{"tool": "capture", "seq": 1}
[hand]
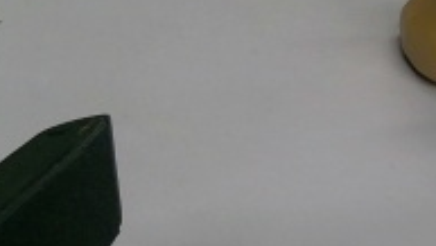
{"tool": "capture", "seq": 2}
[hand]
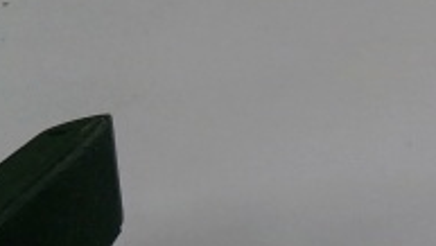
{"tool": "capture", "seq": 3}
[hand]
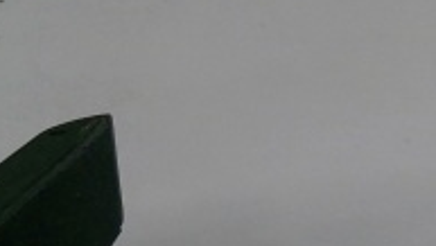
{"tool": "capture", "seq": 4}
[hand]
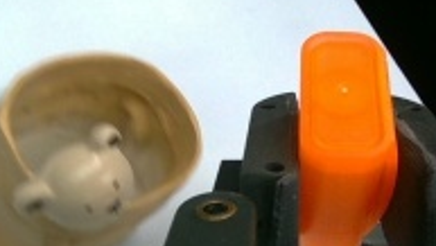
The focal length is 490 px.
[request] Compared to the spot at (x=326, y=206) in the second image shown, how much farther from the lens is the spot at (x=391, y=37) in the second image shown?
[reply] ~7.8 centimeters.
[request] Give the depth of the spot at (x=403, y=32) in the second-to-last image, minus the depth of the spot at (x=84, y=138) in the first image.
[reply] 19.6 centimeters.
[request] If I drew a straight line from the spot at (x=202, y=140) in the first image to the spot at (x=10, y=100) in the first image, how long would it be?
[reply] ~9.1 centimeters.
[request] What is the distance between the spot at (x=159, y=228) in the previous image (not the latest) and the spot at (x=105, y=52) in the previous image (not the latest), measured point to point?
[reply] ~10.5 centimeters.
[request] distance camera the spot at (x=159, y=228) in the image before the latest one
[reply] ~19.6 centimeters.
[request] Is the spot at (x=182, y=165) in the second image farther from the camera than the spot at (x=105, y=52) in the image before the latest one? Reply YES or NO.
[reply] NO.
